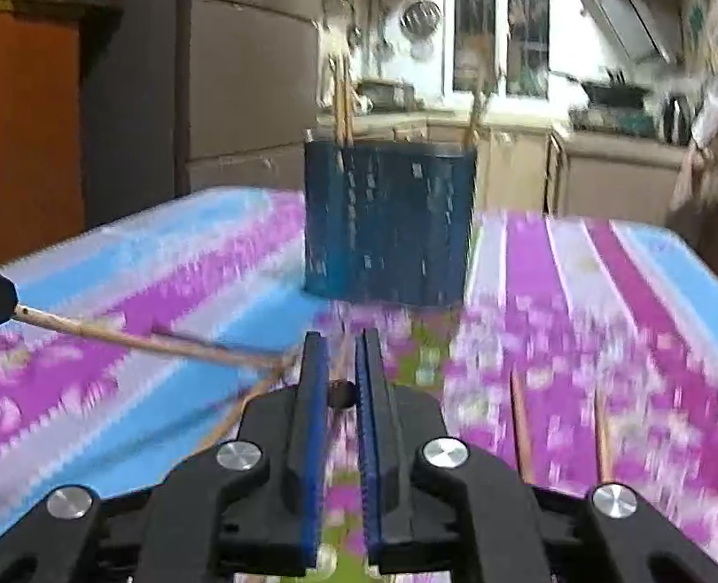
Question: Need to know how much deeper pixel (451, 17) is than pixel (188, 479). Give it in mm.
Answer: Seen from the camera, pixel (451, 17) lies further off than pixel (188, 479) by about 3338 mm.

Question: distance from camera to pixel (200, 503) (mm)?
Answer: Pixel (200, 503) is at a depth of 70 mm.

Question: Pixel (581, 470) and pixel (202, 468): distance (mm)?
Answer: distance from pixel (581, 470) to pixel (202, 468) is roughly 246 mm

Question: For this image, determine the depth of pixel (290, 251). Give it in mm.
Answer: Along the camera's viewing axis, pixel (290, 251) is 611 mm out.

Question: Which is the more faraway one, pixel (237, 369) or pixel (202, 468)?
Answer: Seen from the camera, of pixel (237, 369) and pixel (202, 468) the further one is pixel (237, 369).

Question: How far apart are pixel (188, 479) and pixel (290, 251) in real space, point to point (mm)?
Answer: A string stretched from pixel (188, 479) to pixel (290, 251) would measure 544 mm.

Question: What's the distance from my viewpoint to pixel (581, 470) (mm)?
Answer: Along the camera's viewing axis, pixel (581, 470) is 264 mm out.

